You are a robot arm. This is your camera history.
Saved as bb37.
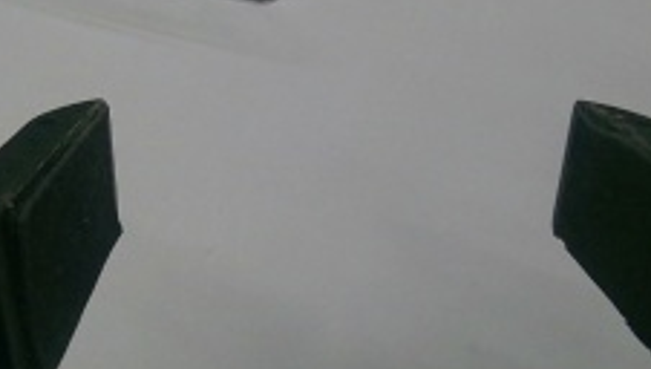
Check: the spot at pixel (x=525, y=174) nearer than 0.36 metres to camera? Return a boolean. True
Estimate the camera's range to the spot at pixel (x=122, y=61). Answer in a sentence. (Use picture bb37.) The range from the camera to the spot at pixel (x=122, y=61) is 0.265 metres.
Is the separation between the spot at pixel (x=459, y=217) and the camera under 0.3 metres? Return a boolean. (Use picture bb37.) True
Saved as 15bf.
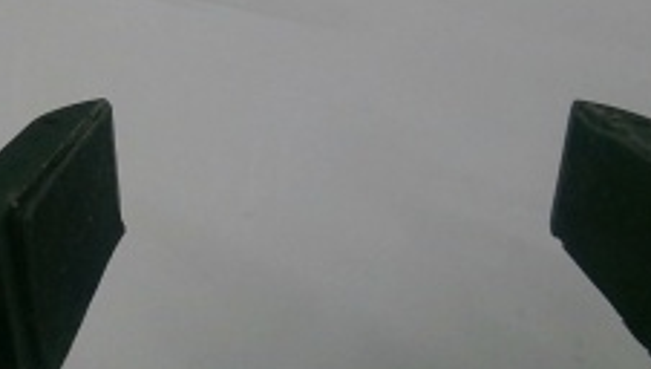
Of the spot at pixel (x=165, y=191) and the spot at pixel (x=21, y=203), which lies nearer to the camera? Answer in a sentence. Between the spot at pixel (x=165, y=191) and the spot at pixel (x=21, y=203), the one more in the foreground is the spot at pixel (x=21, y=203).
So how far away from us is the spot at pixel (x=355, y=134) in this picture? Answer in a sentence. The spot at pixel (x=355, y=134) sits 0.206 metres from the camera.
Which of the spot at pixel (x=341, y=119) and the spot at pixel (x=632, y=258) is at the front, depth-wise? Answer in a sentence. In the depth comparison of the spot at pixel (x=341, y=119) and the spot at pixel (x=632, y=258), the closer one is the spot at pixel (x=632, y=258).
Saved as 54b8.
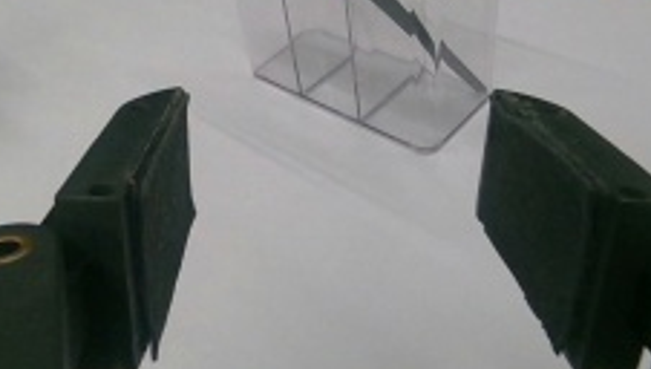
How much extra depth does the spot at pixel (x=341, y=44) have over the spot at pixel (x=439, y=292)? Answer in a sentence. The extra depth of the spot at pixel (x=341, y=44) over the spot at pixel (x=439, y=292) is 0.041 metres.
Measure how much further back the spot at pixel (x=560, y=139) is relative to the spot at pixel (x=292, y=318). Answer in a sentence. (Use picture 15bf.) Seen from the camera, the spot at pixel (x=560, y=139) lies further off than the spot at pixel (x=292, y=318) by about 0.031 metres.
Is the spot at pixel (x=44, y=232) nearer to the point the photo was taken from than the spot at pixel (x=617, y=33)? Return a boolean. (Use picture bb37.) True
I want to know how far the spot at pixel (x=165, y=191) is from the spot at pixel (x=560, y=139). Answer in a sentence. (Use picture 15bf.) A string stretched from the spot at pixel (x=165, y=191) to the spot at pixel (x=560, y=139) would measure 0.123 metres.
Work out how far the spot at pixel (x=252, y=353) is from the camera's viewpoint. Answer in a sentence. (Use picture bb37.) The distance from the camera to the spot at pixel (x=252, y=353) is 0.166 metres.
